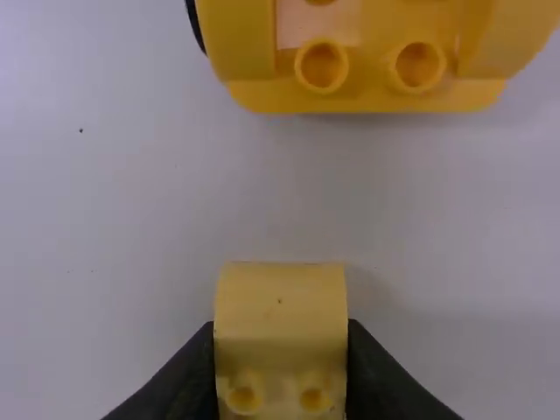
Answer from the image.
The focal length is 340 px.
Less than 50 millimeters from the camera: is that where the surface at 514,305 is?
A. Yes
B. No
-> B
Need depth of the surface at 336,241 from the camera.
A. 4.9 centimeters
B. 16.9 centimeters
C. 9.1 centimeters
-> C
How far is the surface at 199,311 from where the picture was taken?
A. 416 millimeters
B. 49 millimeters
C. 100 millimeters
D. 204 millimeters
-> C
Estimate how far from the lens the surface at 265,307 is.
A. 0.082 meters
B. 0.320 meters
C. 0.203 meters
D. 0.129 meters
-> A
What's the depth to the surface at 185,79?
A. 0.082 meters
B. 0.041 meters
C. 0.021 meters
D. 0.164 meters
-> A
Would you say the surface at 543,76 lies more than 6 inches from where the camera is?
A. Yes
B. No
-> B
